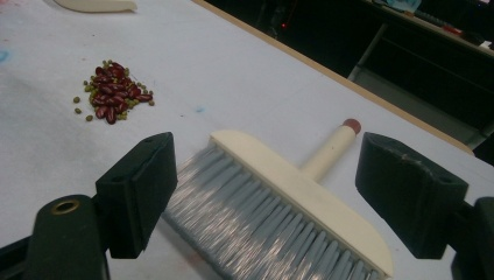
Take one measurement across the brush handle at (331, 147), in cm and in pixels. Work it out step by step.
Real size ≈ 2.0 cm
Endpoints: (325, 142), (340, 155)
Size in the image = √((340 − 325)² + (155 − 142)²) = 20 px
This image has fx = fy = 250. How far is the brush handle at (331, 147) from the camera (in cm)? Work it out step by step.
Depth = focal length × real size ÷ size in the image = 250 × 2.0 ÷ 20 = 25.0 cm
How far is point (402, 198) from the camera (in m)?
0.078
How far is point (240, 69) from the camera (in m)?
0.364
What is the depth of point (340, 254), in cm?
17.1
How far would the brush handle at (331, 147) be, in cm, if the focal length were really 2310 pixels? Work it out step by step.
Depth = focal length × real size ÷ size in the image = 2310 × 2.0 ÷ 20 = 231.0 cm
